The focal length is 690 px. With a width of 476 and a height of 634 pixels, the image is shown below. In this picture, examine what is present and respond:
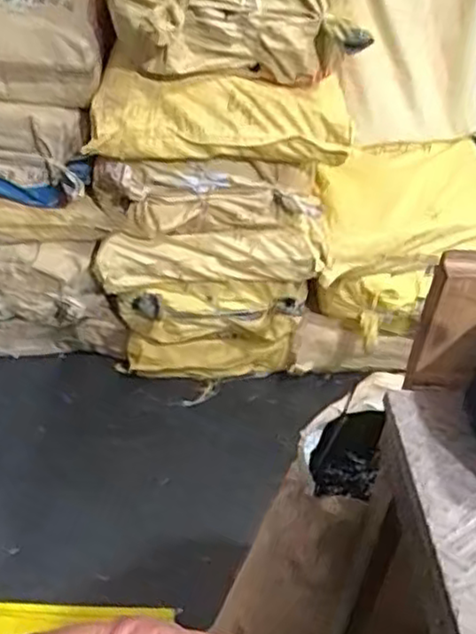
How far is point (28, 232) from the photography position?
4.529 ft

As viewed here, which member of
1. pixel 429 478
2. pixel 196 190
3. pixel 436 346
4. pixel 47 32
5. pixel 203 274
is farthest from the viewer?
pixel 203 274

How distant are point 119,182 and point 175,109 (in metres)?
0.16

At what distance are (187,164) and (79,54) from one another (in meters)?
0.26

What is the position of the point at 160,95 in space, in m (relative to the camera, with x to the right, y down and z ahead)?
(-0.133, -0.377, 1.179)

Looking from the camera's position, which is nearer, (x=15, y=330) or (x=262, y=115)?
(x=262, y=115)

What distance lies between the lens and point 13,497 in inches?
51.29

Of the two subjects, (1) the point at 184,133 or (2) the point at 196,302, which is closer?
(1) the point at 184,133

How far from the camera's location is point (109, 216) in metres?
1.36

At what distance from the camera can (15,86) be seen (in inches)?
47.07

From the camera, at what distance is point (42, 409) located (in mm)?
1469

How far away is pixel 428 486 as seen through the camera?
406 millimetres

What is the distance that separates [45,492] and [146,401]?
315 millimetres

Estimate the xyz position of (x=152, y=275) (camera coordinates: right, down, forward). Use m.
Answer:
(-0.178, -0.086, 1.423)

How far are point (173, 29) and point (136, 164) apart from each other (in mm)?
269

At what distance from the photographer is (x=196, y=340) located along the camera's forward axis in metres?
1.57

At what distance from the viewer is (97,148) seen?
3.864ft

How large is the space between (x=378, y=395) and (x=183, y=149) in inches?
27.66

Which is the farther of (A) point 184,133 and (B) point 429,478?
(A) point 184,133

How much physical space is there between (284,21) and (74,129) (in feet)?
1.39

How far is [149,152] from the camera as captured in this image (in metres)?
1.22

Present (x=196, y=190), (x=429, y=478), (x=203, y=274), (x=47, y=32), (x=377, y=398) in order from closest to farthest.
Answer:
(x=429, y=478) → (x=377, y=398) → (x=47, y=32) → (x=196, y=190) → (x=203, y=274)

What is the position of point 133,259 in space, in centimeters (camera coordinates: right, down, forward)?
(-21.6, -11.8, 140.8)
